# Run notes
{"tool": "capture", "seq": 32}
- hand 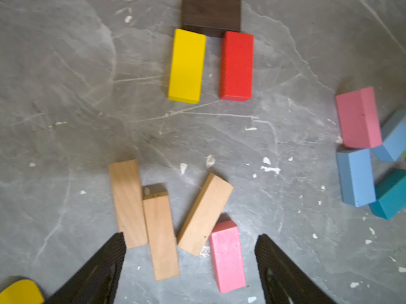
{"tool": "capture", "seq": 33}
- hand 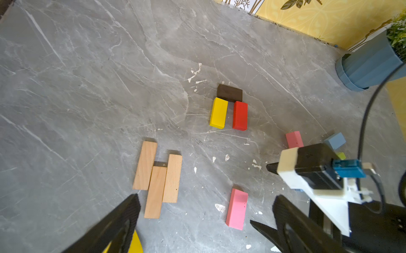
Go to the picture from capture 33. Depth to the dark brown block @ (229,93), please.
33.0 cm.

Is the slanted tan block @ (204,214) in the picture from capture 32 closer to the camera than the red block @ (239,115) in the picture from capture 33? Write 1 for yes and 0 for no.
1

